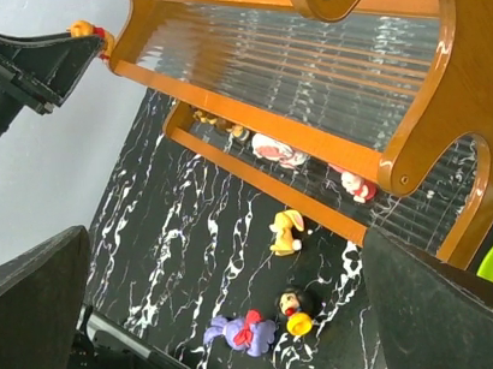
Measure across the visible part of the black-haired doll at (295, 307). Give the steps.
True size ~ 4.8 cm
Edges: (289, 332), (301, 287)
Size in pixels = sqrt((301 - 289)**2 + (332 - 287)**2) = 47 px
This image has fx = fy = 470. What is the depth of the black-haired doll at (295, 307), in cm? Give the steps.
Distance = focal length * true size / size in pixels = 470 * 4.8 / 47 = 48.0 cm
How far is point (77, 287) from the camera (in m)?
0.136
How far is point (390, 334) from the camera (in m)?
0.123
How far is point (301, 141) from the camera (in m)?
0.368
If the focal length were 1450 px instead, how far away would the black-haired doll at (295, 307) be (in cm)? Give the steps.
Distance = focal length * true size / size in pixels = 1450 * 4.8 / 47 = 148.1 cm
